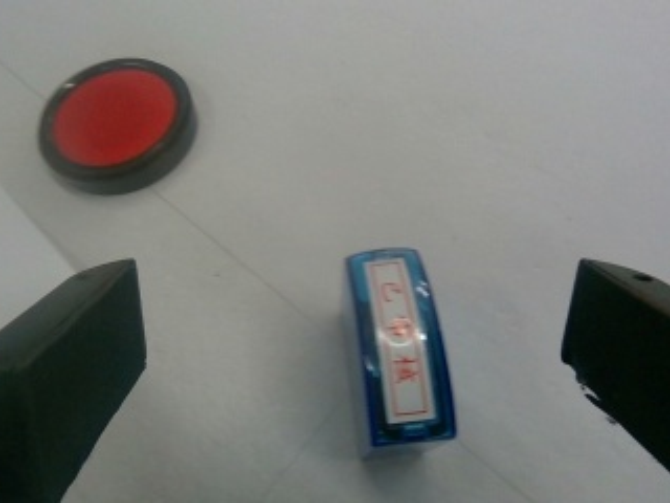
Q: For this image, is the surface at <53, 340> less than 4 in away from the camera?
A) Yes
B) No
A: A
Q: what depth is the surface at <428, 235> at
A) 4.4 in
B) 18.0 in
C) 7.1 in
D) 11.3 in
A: C
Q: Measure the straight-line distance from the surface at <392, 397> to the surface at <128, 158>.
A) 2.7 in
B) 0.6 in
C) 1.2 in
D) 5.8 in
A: D
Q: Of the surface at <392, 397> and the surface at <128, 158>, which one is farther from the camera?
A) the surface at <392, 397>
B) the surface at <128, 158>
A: B
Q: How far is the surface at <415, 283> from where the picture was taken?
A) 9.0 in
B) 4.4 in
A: B
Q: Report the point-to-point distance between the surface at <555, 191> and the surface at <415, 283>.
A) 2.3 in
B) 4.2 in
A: B
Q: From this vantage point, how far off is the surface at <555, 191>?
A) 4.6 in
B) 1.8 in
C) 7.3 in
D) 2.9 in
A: C
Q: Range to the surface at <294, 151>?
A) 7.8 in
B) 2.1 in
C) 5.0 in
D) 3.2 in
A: A
